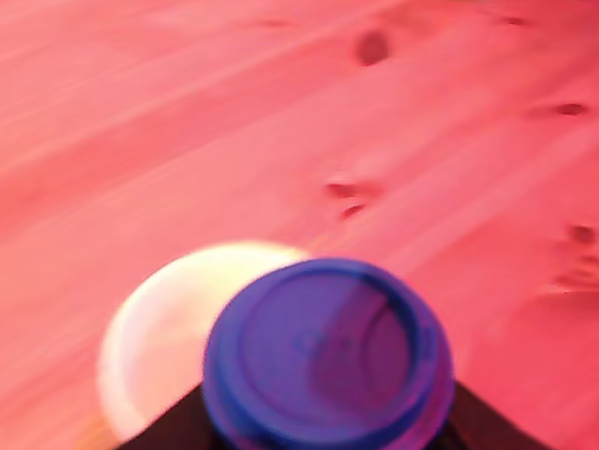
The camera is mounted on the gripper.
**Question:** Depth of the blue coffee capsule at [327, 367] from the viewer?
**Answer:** roughly 9.0 cm

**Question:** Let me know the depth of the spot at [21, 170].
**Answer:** roughly 37.0 cm

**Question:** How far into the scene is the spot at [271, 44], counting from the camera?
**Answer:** roughly 45.7 cm

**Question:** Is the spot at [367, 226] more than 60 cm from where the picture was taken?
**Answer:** no

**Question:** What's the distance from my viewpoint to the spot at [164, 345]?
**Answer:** roughly 23.3 cm

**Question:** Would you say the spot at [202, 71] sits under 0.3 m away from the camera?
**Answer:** no

